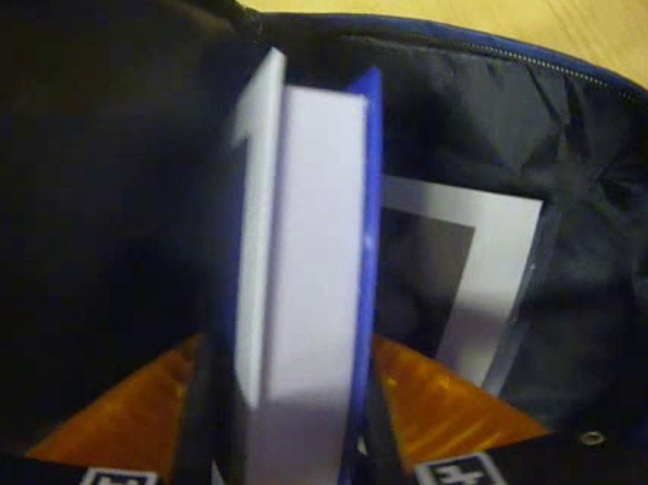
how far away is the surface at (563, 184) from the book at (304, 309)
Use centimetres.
~15.3 cm
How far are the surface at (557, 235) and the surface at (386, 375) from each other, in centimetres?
~12.9 cm
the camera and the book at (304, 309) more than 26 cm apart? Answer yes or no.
no
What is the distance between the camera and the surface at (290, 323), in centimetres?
~11.3 cm
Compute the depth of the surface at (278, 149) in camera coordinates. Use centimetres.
~11.3 cm
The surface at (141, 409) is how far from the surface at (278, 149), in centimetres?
~8.0 cm
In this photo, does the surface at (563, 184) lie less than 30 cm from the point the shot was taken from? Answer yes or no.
yes
